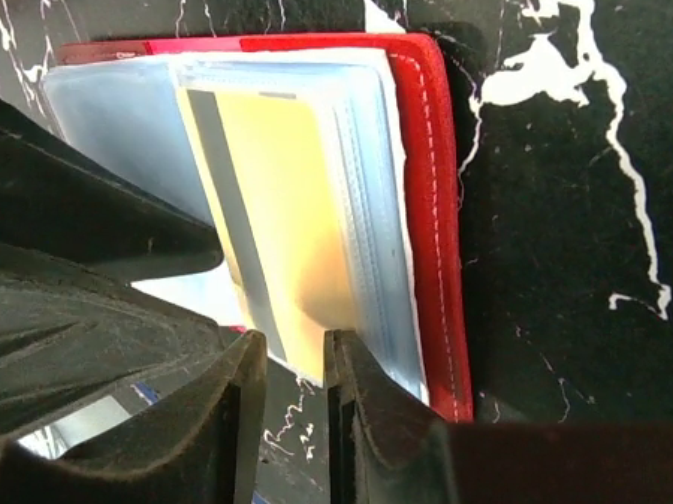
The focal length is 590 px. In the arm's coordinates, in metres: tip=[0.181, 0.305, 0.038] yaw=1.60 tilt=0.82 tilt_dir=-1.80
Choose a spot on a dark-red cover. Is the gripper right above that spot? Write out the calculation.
Dark-red cover: pixel (416, 59)
Going straight down, the gripper lands at: (320, 321)
Offset right in the image: about 0.015 m
Offset up in the image: about 0.071 m
Image right, in the arm's axes = (cos(yaw), sin(yaw)) = (cos(1.60), sin(1.60)) = (-0.029, 1.000)
Image up, in the arm's axes = (-sin(yaw), cos(yaw)) = (-1.000, -0.029)
Move = offset right * image right + offset up * image up = 0.015 * (-0.029, 1.000) + 0.071 * (-1.000, -0.029) = (-0.071, 0.013) m
Target = tip + move = (0.181, 0.305) + (-0.071, 0.013) = (0.110, 0.318) m
Distance to move = sqrt((-0.071)^2 + 0.013^2) = 0.072 m
Lined up (within 0.02 m)? 0.072 >= 0.02, so no
